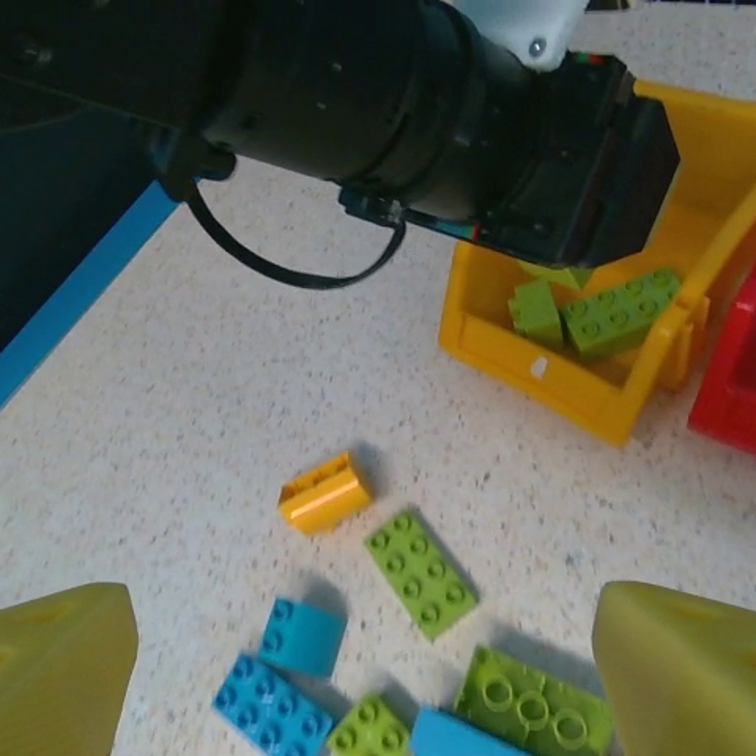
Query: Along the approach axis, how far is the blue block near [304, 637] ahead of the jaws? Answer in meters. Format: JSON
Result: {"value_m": 0.157}
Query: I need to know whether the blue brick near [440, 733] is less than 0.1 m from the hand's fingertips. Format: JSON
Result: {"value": false}
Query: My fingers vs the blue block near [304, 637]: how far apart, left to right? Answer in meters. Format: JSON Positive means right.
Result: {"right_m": -0.027}
